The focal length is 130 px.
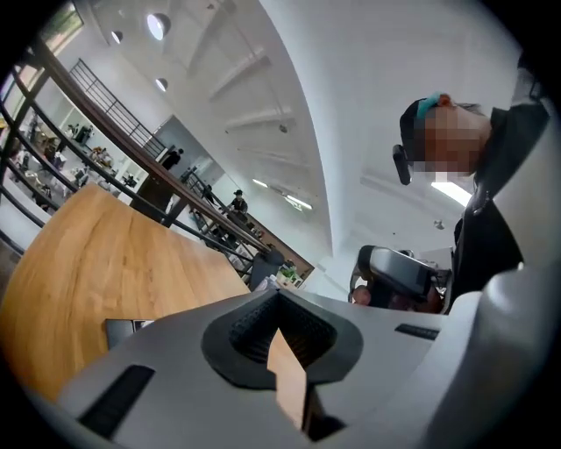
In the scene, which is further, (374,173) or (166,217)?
(374,173)

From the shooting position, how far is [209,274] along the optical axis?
2.081ft

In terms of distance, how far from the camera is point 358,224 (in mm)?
3990

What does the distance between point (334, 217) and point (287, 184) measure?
3.170 meters

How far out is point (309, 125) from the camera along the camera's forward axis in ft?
3.521

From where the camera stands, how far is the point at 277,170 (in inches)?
193.89

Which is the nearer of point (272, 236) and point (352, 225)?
point (352, 225)

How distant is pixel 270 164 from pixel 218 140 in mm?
3038

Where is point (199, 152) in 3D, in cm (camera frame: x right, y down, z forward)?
(-365.2, -336.3, 515.2)

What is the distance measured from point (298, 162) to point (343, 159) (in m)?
2.214

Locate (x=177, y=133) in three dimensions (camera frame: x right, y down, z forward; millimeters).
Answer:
(-4239, -3831, 4100)

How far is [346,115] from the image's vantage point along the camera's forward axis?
1.336 meters

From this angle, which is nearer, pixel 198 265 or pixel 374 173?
pixel 198 265

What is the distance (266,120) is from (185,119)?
370.5cm

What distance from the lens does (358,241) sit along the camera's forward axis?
179.35 inches

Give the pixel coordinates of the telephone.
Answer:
(122, 330)

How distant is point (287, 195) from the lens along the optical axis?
5.200m

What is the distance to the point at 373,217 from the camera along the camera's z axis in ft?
10.570
